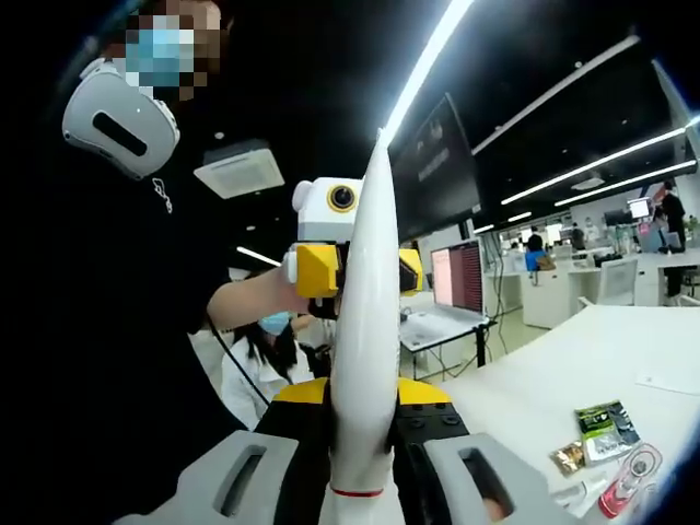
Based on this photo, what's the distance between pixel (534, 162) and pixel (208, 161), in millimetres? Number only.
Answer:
5267
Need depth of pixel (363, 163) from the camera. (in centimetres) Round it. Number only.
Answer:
307
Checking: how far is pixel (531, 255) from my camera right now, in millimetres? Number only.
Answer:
2439
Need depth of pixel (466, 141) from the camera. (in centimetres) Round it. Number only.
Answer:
46
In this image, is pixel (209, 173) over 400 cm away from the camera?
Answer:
no
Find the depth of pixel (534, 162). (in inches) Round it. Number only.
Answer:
123
